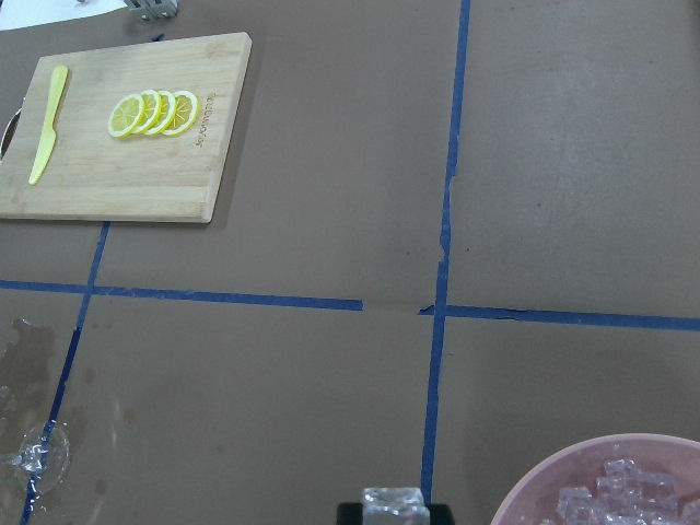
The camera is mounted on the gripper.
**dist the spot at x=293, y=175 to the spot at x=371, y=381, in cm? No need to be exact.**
about 23 centimetres

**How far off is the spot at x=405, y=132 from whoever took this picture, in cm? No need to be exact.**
about 52 centimetres

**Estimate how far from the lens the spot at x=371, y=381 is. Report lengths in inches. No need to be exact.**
about 18 inches

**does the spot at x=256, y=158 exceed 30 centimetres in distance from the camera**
yes

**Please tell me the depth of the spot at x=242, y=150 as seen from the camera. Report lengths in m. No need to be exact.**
about 0.57 metres

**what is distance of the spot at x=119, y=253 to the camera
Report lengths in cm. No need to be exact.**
about 58 centimetres

